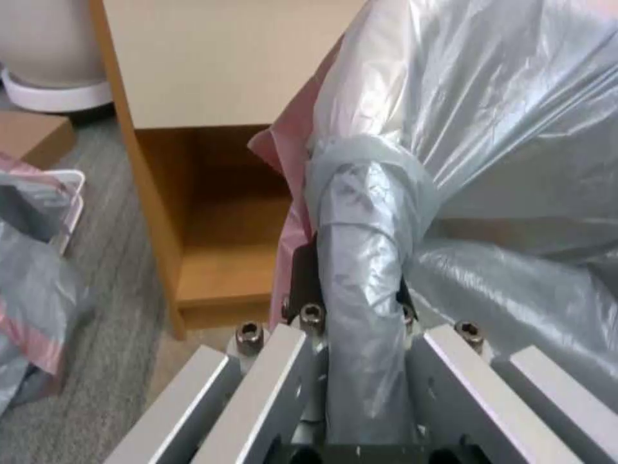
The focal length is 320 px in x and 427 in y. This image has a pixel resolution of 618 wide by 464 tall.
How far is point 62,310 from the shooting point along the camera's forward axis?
0.436 metres

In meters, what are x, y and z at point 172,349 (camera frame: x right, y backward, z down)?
(-0.220, -0.509, 0.141)

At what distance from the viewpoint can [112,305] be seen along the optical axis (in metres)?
0.558

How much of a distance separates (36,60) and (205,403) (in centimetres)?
108.2

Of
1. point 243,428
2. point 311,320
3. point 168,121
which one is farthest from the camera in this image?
point 168,121

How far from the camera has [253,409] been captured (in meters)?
0.070

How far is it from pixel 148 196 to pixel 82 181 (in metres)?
0.503

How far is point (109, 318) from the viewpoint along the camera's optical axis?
1.779ft

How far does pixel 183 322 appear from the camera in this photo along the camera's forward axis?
20.21 inches

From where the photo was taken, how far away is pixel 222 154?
27.76 inches

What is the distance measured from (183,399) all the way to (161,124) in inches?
12.40

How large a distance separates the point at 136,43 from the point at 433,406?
1.087 feet

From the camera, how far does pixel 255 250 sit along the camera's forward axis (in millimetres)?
551

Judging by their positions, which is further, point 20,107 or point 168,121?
point 20,107

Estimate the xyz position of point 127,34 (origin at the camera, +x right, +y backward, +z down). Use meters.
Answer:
(-0.167, -0.290, -0.136)

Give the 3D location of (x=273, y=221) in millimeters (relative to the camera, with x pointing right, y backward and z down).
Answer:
(-66, -602, -15)

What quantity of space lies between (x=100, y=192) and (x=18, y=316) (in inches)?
15.62

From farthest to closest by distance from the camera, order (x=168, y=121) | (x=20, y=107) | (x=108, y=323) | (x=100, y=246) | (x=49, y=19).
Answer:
(x=20, y=107)
(x=49, y=19)
(x=100, y=246)
(x=108, y=323)
(x=168, y=121)

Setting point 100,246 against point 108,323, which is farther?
point 100,246

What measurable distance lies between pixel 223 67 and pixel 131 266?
437mm

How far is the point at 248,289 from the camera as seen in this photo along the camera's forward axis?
0.501 m

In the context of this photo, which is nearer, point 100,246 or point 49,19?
point 100,246

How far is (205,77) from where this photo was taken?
319 mm
